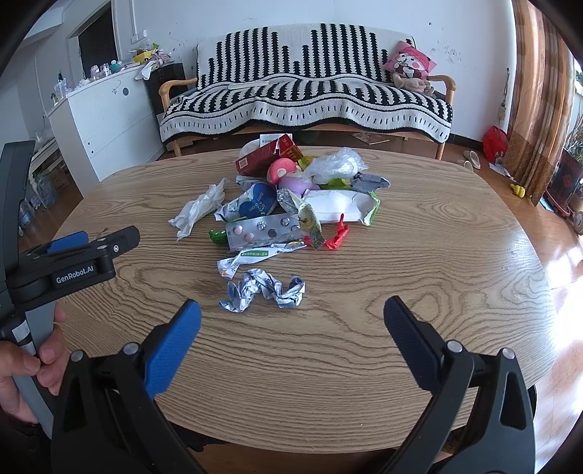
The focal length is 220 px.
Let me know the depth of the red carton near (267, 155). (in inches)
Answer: about 11.7 inches
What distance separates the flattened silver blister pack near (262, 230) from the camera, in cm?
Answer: about 27.3 centimeters
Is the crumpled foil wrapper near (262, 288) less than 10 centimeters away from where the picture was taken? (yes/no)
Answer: no
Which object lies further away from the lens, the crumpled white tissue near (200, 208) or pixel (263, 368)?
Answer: the crumpled white tissue near (200, 208)
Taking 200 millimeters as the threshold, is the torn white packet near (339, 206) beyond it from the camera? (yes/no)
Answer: yes
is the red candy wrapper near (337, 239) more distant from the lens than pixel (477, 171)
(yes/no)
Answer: no
